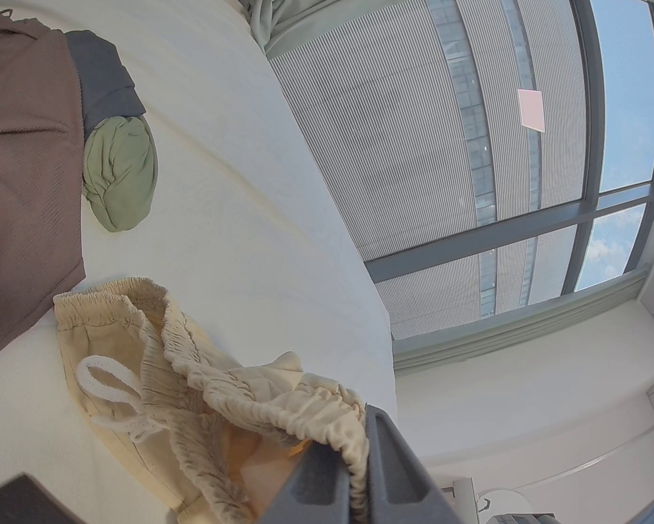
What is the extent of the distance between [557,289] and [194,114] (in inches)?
97.39

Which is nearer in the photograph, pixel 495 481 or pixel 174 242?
pixel 174 242

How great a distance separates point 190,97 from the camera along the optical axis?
1.215ft

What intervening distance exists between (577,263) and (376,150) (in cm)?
177.2

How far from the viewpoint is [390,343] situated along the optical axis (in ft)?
4.626

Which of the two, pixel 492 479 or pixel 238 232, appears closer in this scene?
pixel 238 232

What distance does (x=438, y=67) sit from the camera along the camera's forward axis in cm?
87.5

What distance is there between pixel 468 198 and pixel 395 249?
555 millimetres

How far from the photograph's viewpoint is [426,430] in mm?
1607

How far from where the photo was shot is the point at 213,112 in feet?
1.411

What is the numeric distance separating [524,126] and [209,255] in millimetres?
1518

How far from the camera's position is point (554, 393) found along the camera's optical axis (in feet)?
4.193

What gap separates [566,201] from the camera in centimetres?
115.2

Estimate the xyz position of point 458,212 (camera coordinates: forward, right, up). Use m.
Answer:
(1.326, 0.776, 0.309)

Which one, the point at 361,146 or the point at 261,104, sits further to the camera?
the point at 361,146

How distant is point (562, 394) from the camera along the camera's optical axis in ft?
4.053

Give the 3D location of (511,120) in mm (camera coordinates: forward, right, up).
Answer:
(951, 919, 757)

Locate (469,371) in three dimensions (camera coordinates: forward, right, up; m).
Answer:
(1.762, 1.229, -0.937)

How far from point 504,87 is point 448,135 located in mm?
389

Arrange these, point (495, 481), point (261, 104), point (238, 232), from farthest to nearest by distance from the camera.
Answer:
1. point (495, 481)
2. point (261, 104)
3. point (238, 232)

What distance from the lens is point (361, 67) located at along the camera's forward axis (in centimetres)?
92.5

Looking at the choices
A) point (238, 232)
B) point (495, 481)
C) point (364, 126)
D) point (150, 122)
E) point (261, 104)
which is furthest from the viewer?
point (495, 481)

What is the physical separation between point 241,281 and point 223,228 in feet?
0.297
